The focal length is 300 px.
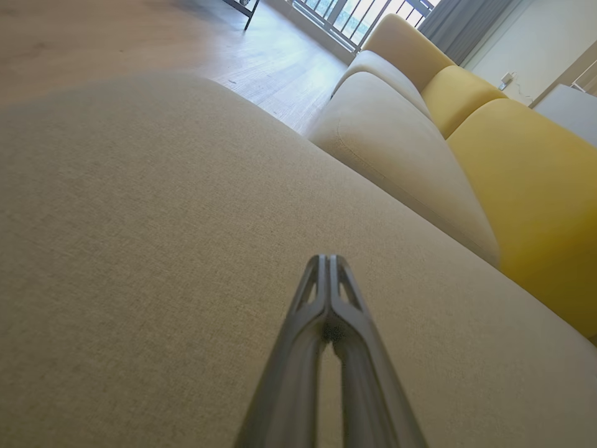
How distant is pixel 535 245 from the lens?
72.1 centimetres

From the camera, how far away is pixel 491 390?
0.265 metres

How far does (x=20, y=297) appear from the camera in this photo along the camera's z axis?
0.153m

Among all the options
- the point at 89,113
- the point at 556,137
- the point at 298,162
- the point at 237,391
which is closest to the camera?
the point at 237,391

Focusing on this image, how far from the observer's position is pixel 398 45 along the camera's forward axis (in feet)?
8.321

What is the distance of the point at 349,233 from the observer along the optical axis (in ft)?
1.060

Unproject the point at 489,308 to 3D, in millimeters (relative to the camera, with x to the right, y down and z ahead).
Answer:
(250, 111, 370)

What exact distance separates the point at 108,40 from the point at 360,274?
1302 millimetres

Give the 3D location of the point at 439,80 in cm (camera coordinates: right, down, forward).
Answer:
(110.0, -111.7, 230.1)

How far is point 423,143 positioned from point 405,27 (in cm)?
208.9

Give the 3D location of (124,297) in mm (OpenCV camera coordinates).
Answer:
(-96, 41, 175)

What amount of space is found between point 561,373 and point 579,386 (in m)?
0.038

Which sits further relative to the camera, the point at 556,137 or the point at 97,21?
the point at 97,21

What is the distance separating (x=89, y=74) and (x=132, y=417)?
1075 millimetres

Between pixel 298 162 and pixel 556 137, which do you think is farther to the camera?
pixel 556 137

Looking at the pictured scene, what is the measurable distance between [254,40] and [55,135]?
2182 millimetres

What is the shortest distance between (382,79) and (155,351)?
1696 millimetres

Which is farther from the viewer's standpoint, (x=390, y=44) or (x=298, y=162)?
(x=390, y=44)

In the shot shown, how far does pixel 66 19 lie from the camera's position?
1.068 metres

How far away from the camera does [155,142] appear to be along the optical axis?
0.279 meters

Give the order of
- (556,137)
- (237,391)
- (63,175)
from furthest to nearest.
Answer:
(556,137)
(63,175)
(237,391)

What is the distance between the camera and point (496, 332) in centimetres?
33.6

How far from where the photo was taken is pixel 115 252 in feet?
0.622
